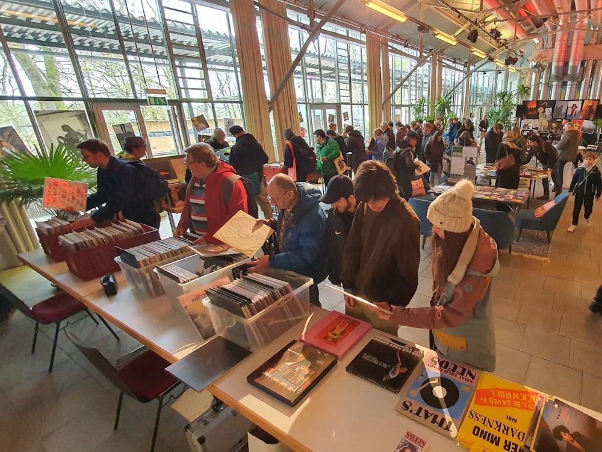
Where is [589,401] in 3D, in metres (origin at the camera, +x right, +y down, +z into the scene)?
(1.77, 1.08, 1.87)

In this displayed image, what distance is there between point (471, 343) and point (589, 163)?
429cm

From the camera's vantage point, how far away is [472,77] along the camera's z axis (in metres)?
17.9

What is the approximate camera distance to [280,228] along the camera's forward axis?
6.48ft

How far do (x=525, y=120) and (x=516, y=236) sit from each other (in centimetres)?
868

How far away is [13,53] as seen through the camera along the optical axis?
435 cm

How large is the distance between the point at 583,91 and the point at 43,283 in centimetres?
1812

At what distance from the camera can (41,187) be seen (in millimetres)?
2836

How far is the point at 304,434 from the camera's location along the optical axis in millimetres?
964

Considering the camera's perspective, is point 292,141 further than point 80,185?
Yes

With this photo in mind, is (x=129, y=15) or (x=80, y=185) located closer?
(x=80, y=185)

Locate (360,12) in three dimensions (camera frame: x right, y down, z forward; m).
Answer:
(1.73, -6.22, 8.88)

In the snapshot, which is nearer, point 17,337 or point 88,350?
point 88,350

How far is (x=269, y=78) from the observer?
7316mm

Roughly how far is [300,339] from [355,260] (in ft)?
1.93

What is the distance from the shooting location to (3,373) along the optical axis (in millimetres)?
2430

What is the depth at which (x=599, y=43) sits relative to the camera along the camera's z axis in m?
11.4

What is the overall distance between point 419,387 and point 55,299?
291 centimetres

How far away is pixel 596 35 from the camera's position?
37.3 ft

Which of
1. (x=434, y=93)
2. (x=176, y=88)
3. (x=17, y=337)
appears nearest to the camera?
(x=17, y=337)

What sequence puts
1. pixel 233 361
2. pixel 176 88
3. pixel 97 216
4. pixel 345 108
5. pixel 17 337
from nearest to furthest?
pixel 233 361 → pixel 97 216 → pixel 17 337 → pixel 176 88 → pixel 345 108

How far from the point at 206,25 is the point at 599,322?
7.72 meters

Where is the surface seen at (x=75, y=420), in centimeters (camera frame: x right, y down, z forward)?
(-148, 127, 199)
